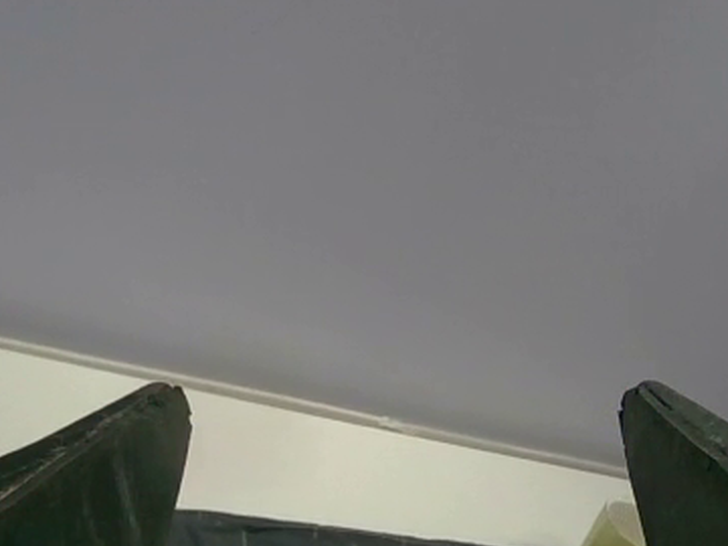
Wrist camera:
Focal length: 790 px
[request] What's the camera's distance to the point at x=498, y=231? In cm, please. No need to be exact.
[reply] 84 cm
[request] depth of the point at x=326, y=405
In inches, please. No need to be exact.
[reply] 35 in
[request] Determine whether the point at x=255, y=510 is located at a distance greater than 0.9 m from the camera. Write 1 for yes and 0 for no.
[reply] 0
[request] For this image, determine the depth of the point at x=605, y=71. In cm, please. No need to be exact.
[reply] 78 cm
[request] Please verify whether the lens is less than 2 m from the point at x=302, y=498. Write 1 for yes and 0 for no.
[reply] 1
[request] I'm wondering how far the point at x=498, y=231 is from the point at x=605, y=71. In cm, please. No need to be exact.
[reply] 19 cm
